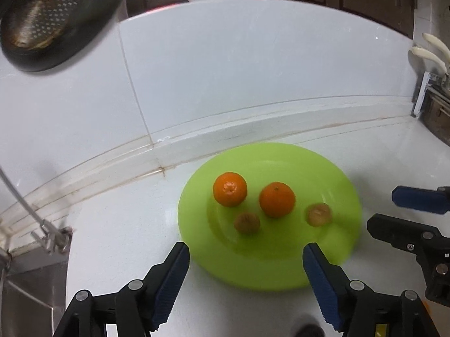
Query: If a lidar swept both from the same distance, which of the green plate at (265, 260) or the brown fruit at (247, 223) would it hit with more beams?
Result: the green plate
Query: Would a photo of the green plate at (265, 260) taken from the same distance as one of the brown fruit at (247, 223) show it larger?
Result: yes
